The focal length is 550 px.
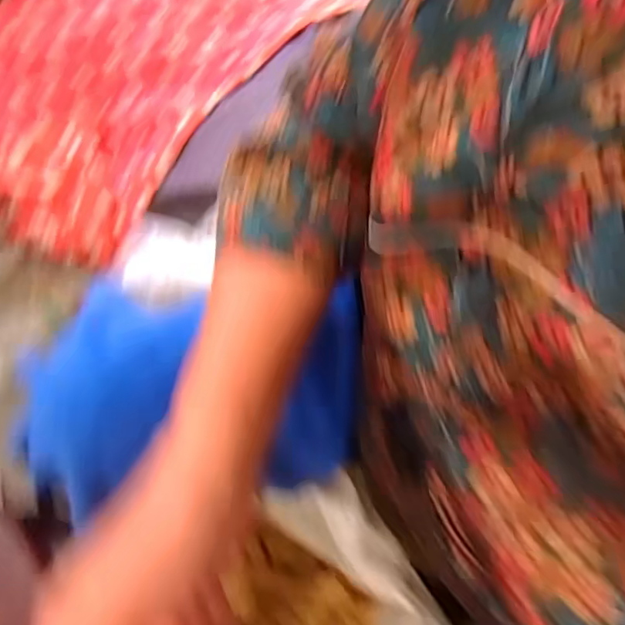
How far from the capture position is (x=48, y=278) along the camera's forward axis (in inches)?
30.82

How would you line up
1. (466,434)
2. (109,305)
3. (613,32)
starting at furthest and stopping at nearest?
(109,305), (466,434), (613,32)

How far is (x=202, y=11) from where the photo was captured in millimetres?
786

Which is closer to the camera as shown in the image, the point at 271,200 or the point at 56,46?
the point at 271,200

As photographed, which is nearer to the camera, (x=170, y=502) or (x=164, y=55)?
(x=170, y=502)

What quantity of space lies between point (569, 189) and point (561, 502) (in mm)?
104

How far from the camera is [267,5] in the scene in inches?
32.79

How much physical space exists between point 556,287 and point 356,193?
143 millimetres

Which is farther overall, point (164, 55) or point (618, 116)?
point (164, 55)

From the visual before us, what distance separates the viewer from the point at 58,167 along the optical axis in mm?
761

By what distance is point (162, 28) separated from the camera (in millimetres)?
758

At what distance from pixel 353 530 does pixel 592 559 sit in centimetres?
30.1

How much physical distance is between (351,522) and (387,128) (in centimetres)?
36.6

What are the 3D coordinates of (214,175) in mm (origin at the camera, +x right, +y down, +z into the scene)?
(-121, -168, 657)

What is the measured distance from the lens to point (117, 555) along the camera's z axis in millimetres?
210

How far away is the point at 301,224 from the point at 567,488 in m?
0.159

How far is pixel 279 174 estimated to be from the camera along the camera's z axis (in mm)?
280

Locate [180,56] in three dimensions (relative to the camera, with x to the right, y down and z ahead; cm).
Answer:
(-19.1, -36.8, 75.5)

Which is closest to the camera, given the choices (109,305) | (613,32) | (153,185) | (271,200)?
(613,32)

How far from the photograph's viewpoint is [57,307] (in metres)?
0.788

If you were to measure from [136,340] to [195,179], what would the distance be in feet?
1.120

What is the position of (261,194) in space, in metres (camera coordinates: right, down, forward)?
(-0.027, -0.062, 0.283)

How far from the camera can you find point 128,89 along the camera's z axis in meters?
0.752
